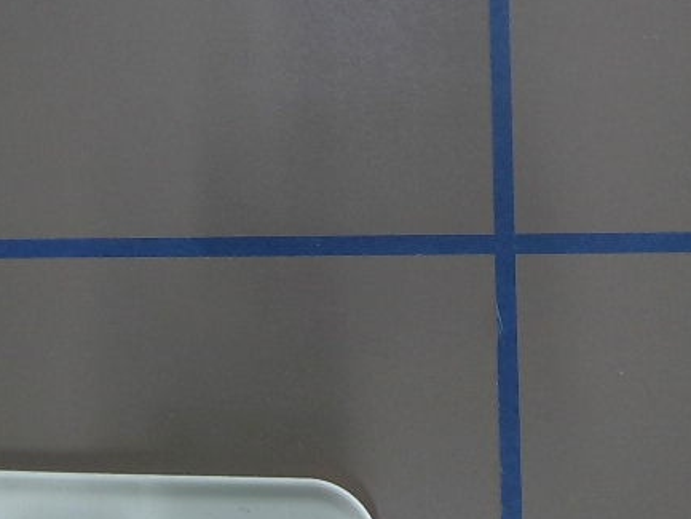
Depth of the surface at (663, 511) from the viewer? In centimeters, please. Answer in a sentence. Seen from the camera, the surface at (663, 511) lies at a depth of 35.2 cm.
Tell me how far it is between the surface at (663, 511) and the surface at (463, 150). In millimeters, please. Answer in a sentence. In the real scene, the surface at (663, 511) and the surface at (463, 150) are separated by 198 mm, point to point.
